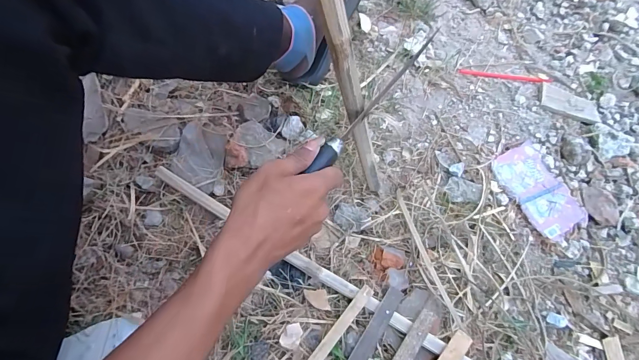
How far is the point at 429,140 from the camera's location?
0.598m

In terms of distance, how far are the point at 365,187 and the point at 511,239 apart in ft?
0.793

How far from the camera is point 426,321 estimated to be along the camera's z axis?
42.8 centimetres

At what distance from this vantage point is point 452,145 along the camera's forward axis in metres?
0.599

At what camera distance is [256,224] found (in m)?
0.280

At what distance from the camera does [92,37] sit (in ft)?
0.900

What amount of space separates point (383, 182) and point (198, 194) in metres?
0.286

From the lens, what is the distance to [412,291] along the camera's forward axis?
472 mm

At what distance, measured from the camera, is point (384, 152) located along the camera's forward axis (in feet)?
1.890

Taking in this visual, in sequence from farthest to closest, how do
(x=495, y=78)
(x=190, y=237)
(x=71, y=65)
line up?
1. (x=495, y=78)
2. (x=190, y=237)
3. (x=71, y=65)

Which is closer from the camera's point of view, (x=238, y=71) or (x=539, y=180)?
(x=238, y=71)

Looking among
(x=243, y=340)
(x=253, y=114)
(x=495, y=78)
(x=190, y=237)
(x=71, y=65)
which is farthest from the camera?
(x=495, y=78)

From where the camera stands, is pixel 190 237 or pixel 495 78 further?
pixel 495 78

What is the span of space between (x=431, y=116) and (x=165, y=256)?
49.7 centimetres

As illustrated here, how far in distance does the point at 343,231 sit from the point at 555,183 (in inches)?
15.06

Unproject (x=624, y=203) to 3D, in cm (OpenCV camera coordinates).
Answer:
(51.3, 3.9, 57.1)

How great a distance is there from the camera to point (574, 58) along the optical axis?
699 millimetres

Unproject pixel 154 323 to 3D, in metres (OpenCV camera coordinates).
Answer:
(-0.120, 0.105, 0.248)

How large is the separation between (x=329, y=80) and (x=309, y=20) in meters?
0.119

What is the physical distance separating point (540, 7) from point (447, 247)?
623 mm

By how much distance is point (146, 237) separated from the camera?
0.492m

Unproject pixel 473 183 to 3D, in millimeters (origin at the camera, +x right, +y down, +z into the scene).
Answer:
(251, 5, 555)

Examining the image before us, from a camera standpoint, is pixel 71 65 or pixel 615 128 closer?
pixel 71 65
